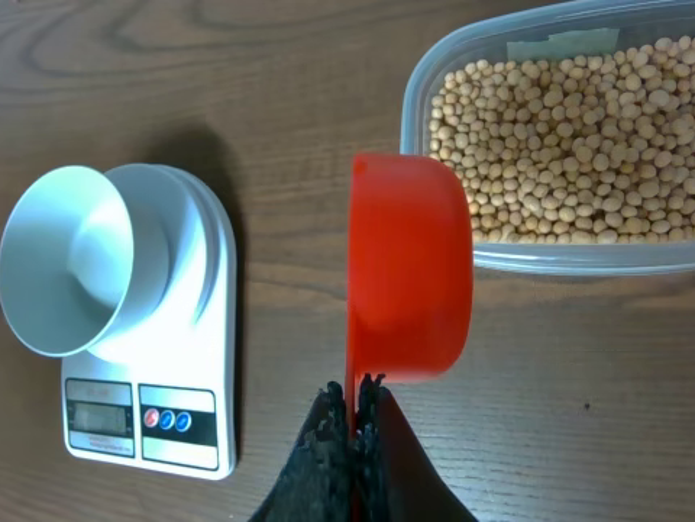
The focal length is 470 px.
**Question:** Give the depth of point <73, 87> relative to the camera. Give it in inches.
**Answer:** 16.6

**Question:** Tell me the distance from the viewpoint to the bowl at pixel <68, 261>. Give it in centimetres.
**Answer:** 34.0

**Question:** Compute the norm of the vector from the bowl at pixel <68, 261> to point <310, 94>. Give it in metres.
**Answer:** 0.215

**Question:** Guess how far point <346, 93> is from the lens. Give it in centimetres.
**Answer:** 32.4

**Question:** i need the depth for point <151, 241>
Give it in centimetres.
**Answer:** 29.1

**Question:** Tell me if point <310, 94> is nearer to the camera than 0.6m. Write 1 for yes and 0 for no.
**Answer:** 1

